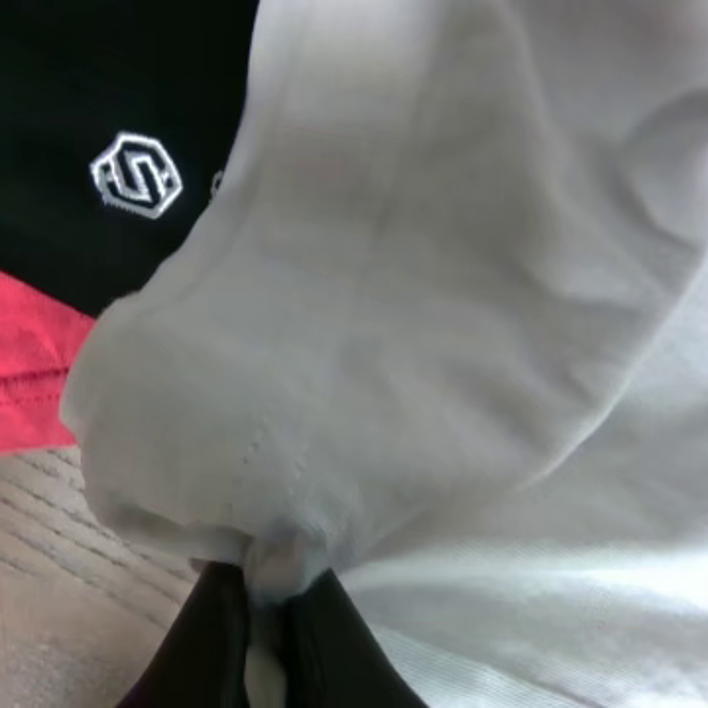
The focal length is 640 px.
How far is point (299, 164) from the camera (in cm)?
13.1
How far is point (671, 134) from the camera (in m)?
0.133
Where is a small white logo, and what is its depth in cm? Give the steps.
Location: (134, 174)
Endpoints: (109, 149), (167, 208)
Apparent size = √((167 - 109)² + (208 - 149)²) = 83 px
Physical size ≈ 1.6 cm
Depth = focal length × physical size / apparent size = 640 × 1.6 / 83 = 12.3 cm
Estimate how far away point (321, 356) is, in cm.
13.7
